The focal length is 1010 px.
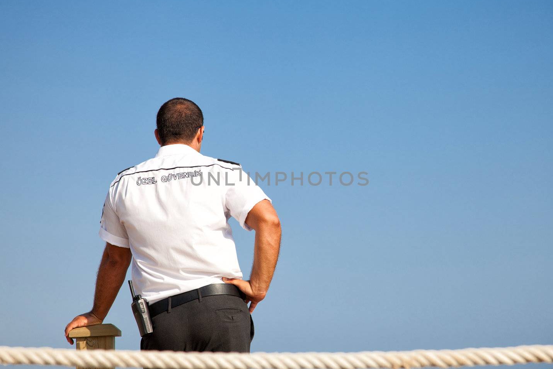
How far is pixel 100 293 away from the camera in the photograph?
517 cm

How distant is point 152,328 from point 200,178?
28.1 inches

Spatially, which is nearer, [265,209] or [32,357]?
[32,357]

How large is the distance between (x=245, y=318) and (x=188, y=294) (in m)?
0.29

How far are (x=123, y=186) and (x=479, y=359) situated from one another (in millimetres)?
2477

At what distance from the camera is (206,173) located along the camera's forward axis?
4688 mm

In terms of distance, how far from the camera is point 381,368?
2865 millimetres

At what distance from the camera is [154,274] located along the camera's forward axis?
181 inches

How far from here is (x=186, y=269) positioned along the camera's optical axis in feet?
14.7

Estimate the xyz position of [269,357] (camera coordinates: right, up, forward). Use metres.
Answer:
(-0.02, -0.50, 2.92)

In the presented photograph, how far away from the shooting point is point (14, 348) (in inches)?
116

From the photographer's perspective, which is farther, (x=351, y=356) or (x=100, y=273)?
(x=100, y=273)

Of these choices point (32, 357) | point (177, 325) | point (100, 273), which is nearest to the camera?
point (32, 357)

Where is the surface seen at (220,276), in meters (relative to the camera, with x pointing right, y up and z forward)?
(-0.25, -0.42, 4.57)

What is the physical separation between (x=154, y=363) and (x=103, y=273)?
250 cm

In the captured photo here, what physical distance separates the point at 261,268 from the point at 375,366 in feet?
6.27

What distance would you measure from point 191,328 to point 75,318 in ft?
2.40

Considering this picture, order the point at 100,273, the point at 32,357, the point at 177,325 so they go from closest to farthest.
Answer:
the point at 32,357
the point at 177,325
the point at 100,273

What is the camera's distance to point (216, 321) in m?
4.36

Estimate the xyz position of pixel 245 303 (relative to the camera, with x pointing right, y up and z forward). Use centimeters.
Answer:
(-14, -55, 464)

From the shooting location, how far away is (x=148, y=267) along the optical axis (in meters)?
4.64

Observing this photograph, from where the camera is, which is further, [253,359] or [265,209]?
[265,209]

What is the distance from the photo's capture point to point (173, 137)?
5097mm
